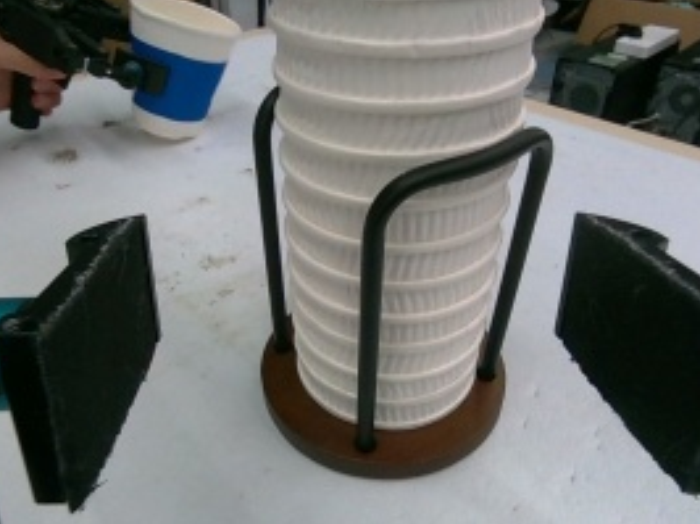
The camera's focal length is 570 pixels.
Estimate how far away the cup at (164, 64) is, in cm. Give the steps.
Real span ~ 10.7 cm
Edge pixels: (139, 128), (189, 4)
Span in the image = sqrt((189 - 139)**2 + (128 - 4)**2) = 134 px
Distance from the camera = focal length * real span / span in the image = 570 * 10.7 / 134 = 45.5 cm
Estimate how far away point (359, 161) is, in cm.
15.7
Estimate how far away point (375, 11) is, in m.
0.136
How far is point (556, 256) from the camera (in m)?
0.330
